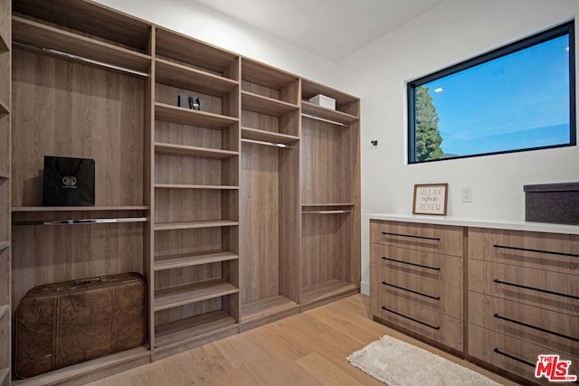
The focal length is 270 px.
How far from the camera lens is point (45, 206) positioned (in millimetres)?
1634

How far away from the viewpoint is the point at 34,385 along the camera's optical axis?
1.51 m

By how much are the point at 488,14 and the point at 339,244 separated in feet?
8.69

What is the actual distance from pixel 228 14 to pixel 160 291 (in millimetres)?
2647

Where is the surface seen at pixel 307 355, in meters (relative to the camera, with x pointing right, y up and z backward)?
(0.13, -1.19, -1.95)

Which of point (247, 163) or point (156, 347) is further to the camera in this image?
point (247, 163)

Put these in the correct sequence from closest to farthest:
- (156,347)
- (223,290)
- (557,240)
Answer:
(557,240) → (156,347) → (223,290)

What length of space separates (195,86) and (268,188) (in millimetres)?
1204

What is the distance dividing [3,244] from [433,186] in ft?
9.95

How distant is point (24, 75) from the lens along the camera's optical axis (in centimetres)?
176

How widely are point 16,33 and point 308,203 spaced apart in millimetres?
2560

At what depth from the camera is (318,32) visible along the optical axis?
2959 mm

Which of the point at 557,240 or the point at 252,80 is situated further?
the point at 252,80

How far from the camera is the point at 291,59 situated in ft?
10.4

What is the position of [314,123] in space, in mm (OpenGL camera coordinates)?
(302, 844, -3244)

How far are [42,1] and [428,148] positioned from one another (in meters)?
3.20

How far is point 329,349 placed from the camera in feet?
6.68

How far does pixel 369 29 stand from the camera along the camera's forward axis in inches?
115

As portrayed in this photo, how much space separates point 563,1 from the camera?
1871 mm

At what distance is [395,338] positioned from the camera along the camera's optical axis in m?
2.15

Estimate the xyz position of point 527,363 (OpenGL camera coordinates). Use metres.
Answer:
(1.42, -1.02, -1.59)

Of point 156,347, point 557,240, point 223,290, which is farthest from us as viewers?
point 223,290
